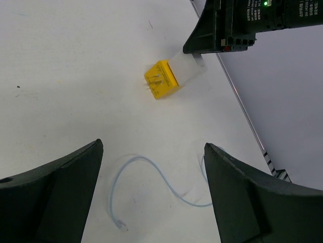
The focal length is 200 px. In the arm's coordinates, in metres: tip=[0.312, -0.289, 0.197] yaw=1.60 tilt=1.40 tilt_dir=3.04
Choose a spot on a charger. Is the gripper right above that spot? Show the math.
Charger: at (189, 68)
Going straight down, the gripper lands at: (80, 181)
Error right in the image ≈ 0.122 m
Error up in the image ≈ 0.199 m
Image right, in the arm's axes = (cos(yaw), sin(yaw)) = (cos(1.60), sin(1.60)) = (-0.029, 1.000)
Image up, in the arm's axes = (-sin(yaw), cos(yaw)) = (-1.000, -0.029)
Move = error right · image right + error up · image up = 0.122 · (-0.029, 1.000) + 0.199 · (-1.000, -0.029) = (-0.203, 0.116) m
Target = tip + move = (0.312, -0.289) + (-0.203, 0.116) = (0.109, -0.173) m
Distance to move = √((-0.203)² + 0.116²) = 0.234 m
Lined up (within 0.02 m)? 0.234 ≥ 0.02, so no
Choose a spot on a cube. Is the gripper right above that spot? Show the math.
Cube: at (161, 79)
Going straight down, the gripper lands at: (80, 181)
Error right in the image ≈ 0.103 m
Error up in the image ≈ 0.203 m
Image right, in the arm's axes = (cos(yaw), sin(yaw)) = (cos(1.60), sin(1.60)) = (-0.029, 1.000)
Image up, in the arm's axes = (-sin(yaw), cos(yaw)) = (-1.000, -0.029)
Move = error right · image right + error up · image up = 0.103 · (-0.029, 1.000) + 0.203 · (-1.000, -0.029) = (-0.206, 0.097) m
Target = tip + move = (0.312, -0.289) + (-0.206, 0.097) = (0.106, -0.192) m
Distance to move = √((-0.206)² + 0.097²) = 0.228 m
Lined up (within 0.02 m)? 0.228 ≥ 0.02, so no
